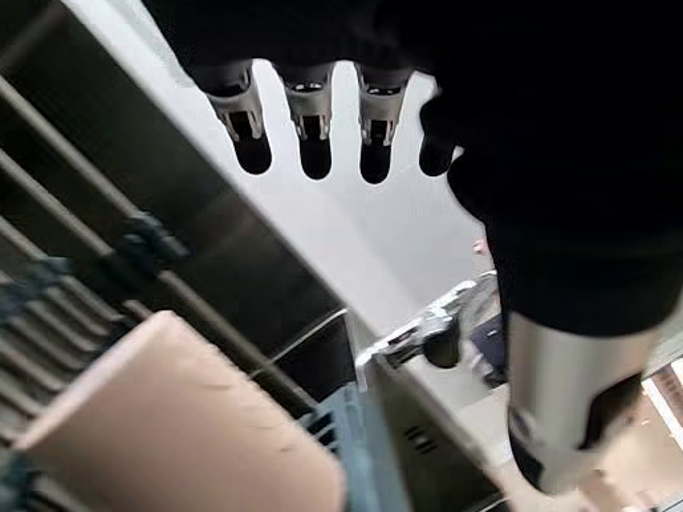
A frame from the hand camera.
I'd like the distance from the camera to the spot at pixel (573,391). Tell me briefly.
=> The distance from the camera to the spot at pixel (573,391) is 14.4 centimeters.
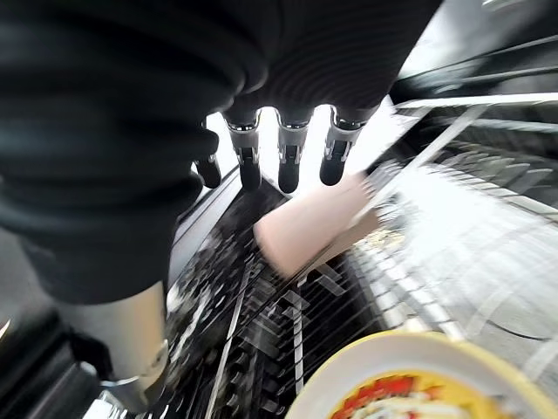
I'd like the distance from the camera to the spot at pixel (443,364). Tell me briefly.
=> The distance from the camera to the spot at pixel (443,364) is 18.8 centimeters.
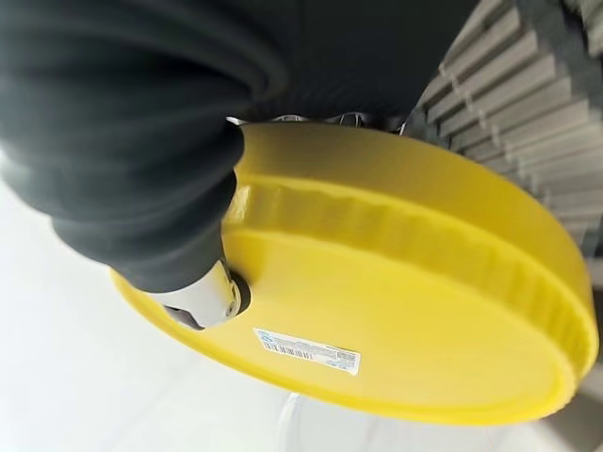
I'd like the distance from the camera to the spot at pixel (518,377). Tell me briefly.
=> The distance from the camera to the spot at pixel (518,377) is 12.9 centimeters.
